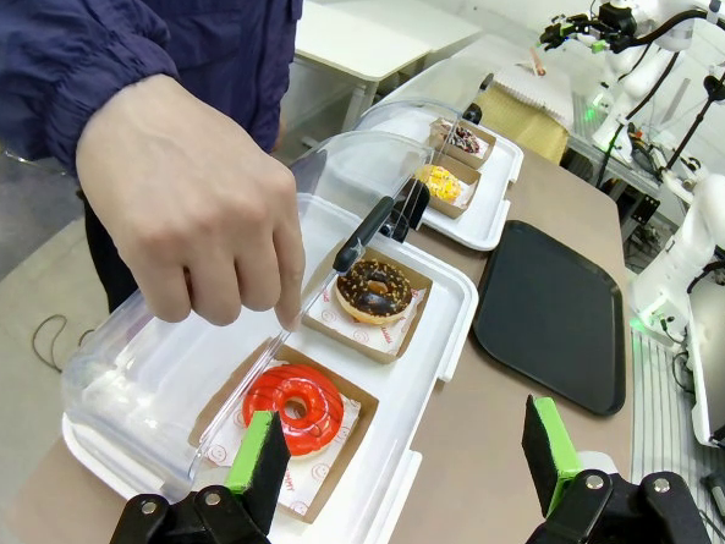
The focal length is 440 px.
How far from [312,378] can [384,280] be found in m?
0.175

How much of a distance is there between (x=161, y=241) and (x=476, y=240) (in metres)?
0.561

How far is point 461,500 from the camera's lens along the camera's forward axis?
0.402m

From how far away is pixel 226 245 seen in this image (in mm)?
191

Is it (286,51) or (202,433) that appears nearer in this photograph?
(202,433)

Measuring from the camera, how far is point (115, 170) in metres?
0.174

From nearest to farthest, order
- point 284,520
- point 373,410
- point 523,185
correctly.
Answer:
point 284,520 < point 373,410 < point 523,185

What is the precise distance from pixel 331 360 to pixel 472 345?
18.9 cm

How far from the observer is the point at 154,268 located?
175 mm

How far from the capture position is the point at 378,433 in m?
0.426

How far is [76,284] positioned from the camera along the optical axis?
135.7cm

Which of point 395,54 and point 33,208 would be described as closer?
point 395,54

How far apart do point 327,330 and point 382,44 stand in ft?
3.965

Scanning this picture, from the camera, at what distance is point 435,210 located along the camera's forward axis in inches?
28.37

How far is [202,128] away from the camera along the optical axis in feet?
0.636

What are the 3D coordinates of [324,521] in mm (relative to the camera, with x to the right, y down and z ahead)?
(-34, 220, 348)

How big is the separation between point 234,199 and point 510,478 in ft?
1.373

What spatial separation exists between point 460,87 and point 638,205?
174.2 cm

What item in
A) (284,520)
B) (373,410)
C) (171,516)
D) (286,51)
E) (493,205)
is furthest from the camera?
(493,205)

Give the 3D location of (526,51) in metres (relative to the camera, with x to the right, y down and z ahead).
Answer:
(0.972, -1.321, 2.303)

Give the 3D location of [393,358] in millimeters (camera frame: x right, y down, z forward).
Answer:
(33, 93, 469)

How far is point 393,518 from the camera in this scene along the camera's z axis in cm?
34.7

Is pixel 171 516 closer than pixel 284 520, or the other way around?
pixel 171 516
